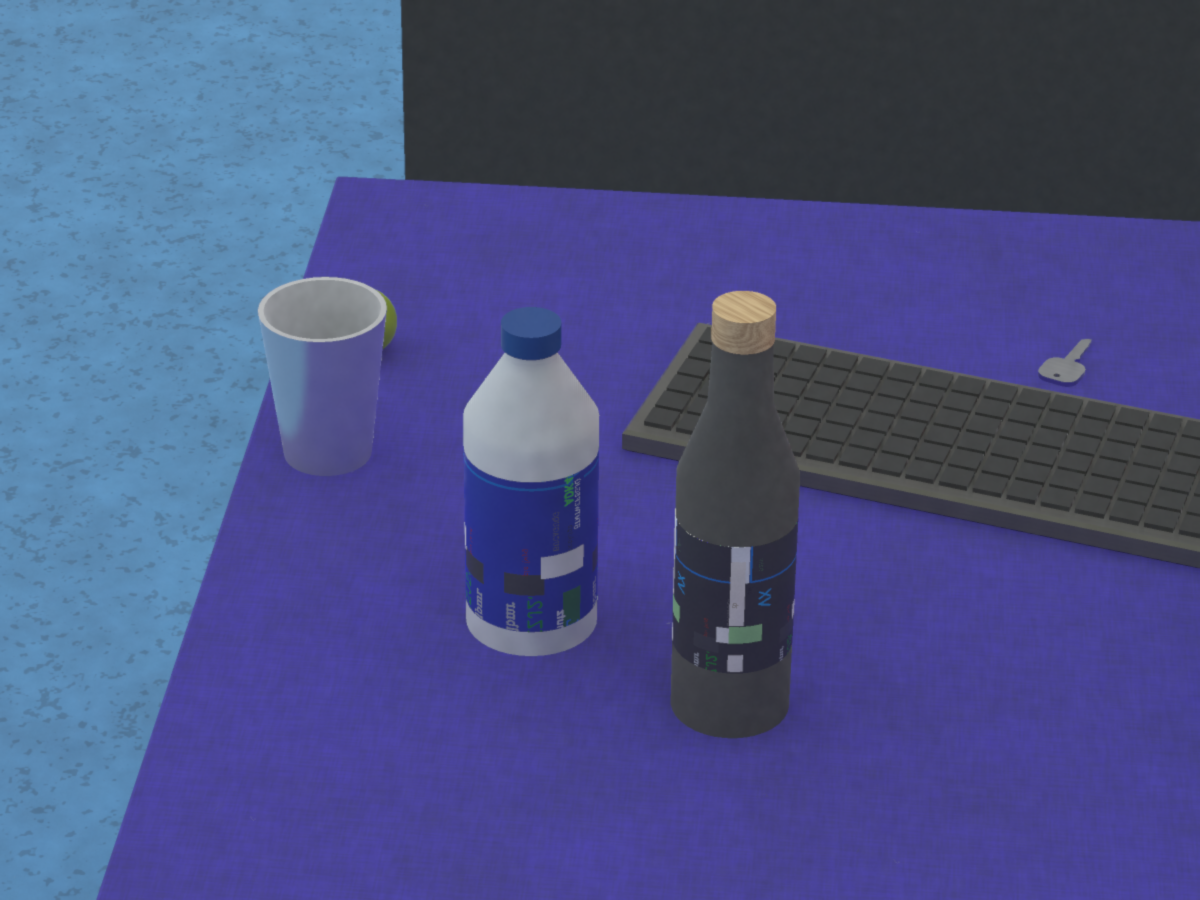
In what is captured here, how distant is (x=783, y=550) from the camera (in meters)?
1.68

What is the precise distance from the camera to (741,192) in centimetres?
260.6

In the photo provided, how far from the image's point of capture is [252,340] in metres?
3.30

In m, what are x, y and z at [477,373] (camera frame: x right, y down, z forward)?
(-0.071, -0.044, 2.021)

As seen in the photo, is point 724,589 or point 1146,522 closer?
point 724,589

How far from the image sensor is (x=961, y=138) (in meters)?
2.56

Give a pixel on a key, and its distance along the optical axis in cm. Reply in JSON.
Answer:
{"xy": [1065, 367], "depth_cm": 202.7}

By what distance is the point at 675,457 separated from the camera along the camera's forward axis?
76.41 inches

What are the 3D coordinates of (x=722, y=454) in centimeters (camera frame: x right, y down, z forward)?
(5.8, 0.2, 165.2)

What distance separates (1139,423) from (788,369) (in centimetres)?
20.2

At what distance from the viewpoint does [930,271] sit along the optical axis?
212.7cm

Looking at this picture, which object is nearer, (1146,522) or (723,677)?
(723,677)

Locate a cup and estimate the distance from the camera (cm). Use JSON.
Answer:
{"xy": [324, 370], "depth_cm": 188.1}

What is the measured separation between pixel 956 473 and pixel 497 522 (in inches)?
11.56

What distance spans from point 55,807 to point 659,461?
36.41 inches

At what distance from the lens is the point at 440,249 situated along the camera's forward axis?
2144mm

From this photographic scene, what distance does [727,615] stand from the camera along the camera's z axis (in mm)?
1690

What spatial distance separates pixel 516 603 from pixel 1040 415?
360 mm

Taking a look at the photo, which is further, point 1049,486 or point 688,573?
point 1049,486
